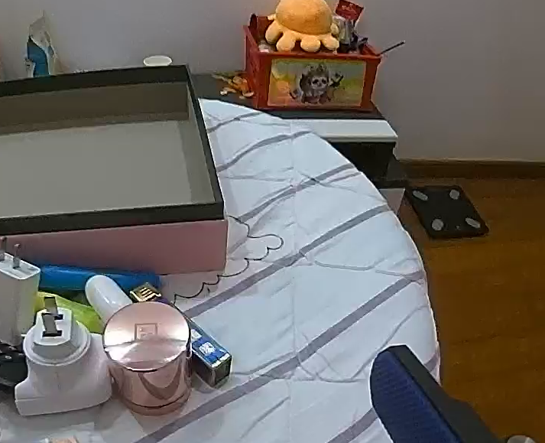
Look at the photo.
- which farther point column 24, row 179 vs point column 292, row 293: Point column 24, row 179
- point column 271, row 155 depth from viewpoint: 45 cm
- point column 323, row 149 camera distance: 47 cm
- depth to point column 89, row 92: 46 cm
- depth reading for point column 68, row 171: 40 cm
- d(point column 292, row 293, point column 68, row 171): 24 cm
